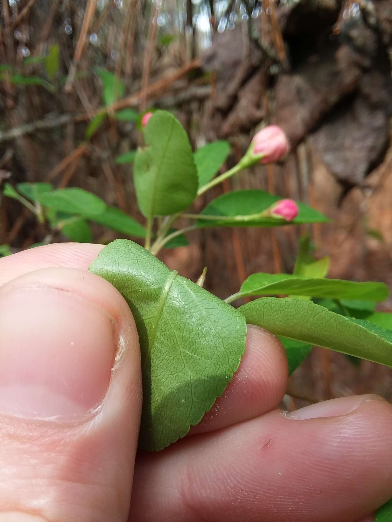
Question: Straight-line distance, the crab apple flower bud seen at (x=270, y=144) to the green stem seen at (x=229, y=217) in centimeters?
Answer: 1.7 centimetres

